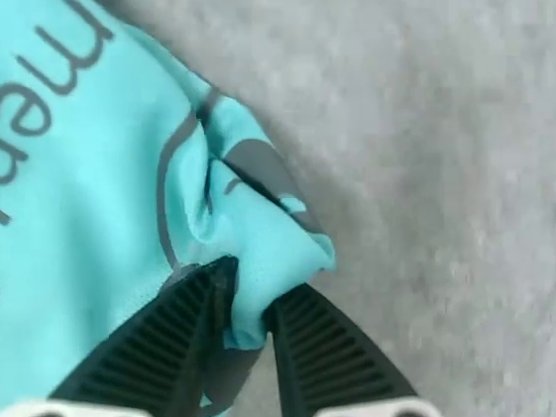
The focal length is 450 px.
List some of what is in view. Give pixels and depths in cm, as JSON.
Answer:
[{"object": "teal shirt", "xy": [100, 159], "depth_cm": 12.7}]

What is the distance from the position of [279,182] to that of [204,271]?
3.4 cm

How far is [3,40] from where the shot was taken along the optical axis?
0.373 ft

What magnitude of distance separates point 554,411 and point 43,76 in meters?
0.28

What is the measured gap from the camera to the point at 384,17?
0.15 m

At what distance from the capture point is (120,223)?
0.13 metres

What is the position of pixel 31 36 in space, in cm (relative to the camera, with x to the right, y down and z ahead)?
(-6.5, -4.5, 11.5)

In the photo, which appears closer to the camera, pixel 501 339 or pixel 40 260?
pixel 40 260

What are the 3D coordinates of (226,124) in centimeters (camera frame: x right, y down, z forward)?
(-1.6, -2.6, 13.6)

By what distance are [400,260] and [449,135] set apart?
0.172 feet

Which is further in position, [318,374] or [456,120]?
[456,120]

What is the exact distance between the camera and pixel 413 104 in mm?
166

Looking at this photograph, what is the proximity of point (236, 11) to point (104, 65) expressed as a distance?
0.146 feet

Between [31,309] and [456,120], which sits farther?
[456,120]

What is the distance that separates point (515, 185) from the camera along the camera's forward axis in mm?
190

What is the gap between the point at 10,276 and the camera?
12.5cm

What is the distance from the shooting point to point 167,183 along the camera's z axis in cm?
13.4

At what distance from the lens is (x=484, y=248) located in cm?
19.5
